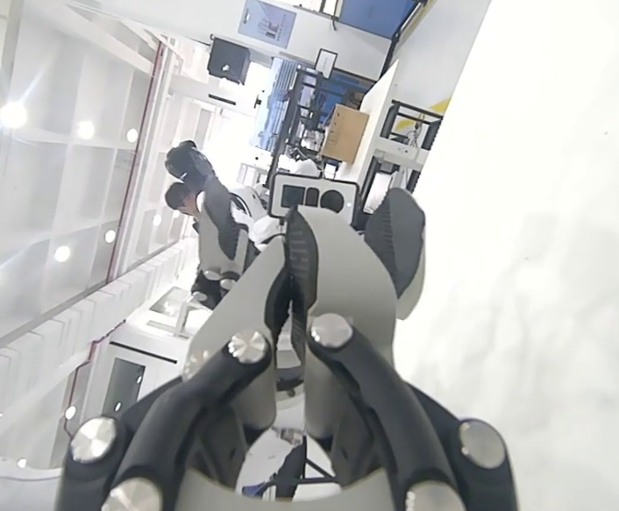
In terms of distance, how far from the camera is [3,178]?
3.78 m

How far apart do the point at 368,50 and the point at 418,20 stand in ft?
2.45

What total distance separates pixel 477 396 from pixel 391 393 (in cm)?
26.0

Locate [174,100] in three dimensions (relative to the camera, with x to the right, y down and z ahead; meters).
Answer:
(-1.893, -2.244, 5.538)

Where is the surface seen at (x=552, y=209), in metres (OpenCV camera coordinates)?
(0.172, -0.033, 0.282)

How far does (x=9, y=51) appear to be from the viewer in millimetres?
2975

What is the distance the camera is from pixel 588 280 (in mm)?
232

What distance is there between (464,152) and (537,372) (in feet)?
0.99

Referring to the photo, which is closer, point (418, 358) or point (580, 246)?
point (580, 246)

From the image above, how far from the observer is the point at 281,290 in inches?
4.36

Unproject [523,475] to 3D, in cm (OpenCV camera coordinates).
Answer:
(12.4, 12.5, 23.3)

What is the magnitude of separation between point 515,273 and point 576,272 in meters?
0.06

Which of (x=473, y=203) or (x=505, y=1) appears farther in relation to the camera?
(x=505, y=1)

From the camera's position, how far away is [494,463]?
0.227 ft

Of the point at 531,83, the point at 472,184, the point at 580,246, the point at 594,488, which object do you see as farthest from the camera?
the point at 472,184

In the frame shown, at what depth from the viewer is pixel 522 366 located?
0.858 ft

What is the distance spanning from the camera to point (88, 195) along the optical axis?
4944 millimetres

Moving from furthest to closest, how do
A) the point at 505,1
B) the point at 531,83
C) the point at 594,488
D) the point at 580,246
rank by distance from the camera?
the point at 505,1, the point at 531,83, the point at 580,246, the point at 594,488

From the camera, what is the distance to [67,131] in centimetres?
432.1

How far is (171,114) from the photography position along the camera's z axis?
556.0cm

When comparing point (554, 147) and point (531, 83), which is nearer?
point (554, 147)

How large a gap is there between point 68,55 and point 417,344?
5034 mm

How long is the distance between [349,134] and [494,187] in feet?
4.51
